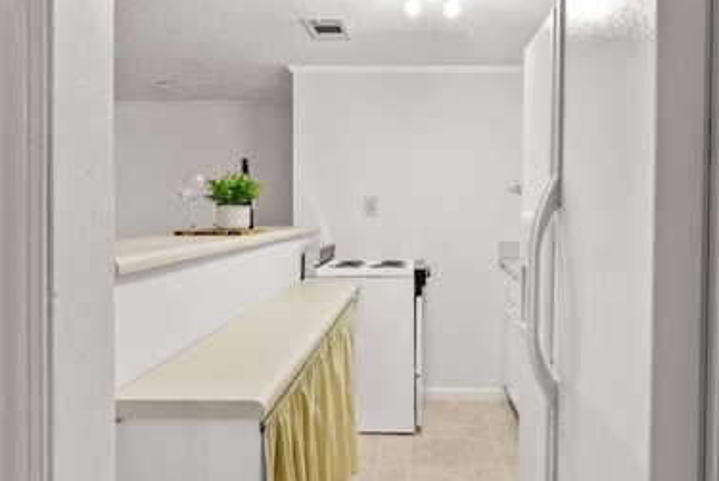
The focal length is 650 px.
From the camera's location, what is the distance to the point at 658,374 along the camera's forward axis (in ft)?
2.67

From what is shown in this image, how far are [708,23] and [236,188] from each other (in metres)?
2.53

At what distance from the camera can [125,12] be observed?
3393 mm

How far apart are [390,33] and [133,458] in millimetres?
2940

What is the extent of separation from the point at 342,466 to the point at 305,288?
1124 millimetres

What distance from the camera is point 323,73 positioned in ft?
15.1

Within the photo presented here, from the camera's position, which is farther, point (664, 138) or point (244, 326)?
point (244, 326)

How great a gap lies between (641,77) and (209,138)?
5233mm

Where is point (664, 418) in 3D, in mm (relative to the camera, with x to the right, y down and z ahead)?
(389, 227, 812)

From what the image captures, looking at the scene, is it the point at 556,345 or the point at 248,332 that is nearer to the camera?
the point at 556,345

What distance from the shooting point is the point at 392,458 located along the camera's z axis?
11.1 ft

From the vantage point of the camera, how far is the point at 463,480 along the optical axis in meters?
3.07

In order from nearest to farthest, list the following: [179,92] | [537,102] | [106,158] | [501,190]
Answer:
[106,158]
[537,102]
[501,190]
[179,92]

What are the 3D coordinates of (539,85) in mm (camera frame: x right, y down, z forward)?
(439, -378, 1549)

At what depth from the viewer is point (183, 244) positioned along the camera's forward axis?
6.82ft

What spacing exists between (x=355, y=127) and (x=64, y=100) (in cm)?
405

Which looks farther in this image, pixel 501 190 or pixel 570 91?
pixel 501 190

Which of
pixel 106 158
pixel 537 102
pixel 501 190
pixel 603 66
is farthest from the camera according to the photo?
pixel 501 190

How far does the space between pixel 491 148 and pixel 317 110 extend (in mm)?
1256

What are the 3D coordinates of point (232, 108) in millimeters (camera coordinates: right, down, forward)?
(-1075, -1141, 5701)

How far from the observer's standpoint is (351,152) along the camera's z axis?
4.62 meters

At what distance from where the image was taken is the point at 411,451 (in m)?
3.51

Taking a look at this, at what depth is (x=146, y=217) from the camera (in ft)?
19.2
